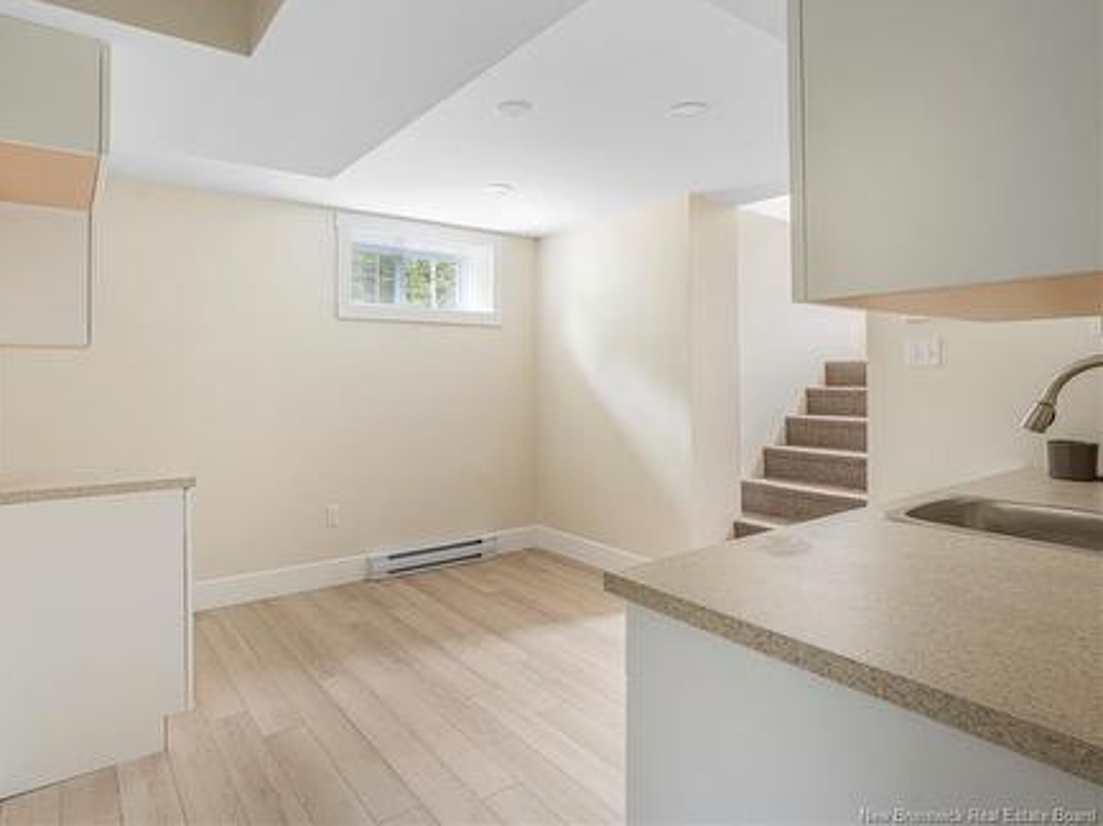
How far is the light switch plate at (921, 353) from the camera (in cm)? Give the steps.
Edges: (904, 351), (942, 351)
Physical size ≈ 14.2 cm
Size in the image = 942 - 904 = 38 px
Focal length ≈ 610 px
Depth = focal length * physical size / size in the image = 610 * 14.2 / 38 = 227.9 cm
